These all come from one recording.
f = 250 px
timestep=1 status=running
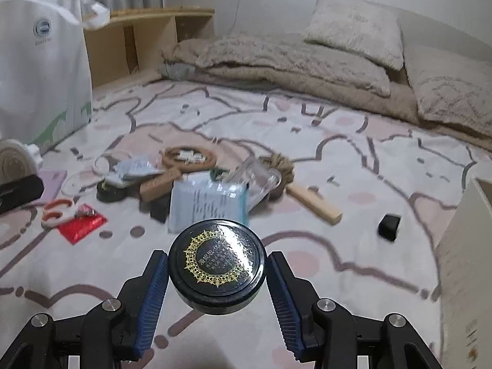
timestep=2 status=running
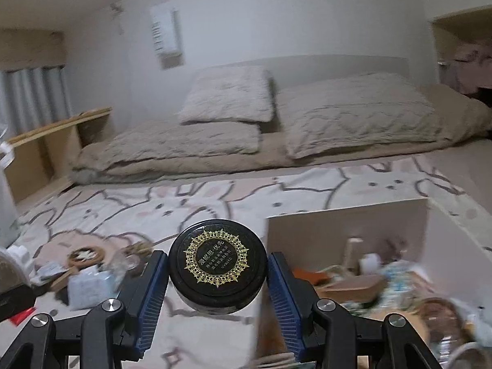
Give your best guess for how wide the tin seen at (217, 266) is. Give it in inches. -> I'd put it at 1.8 in.
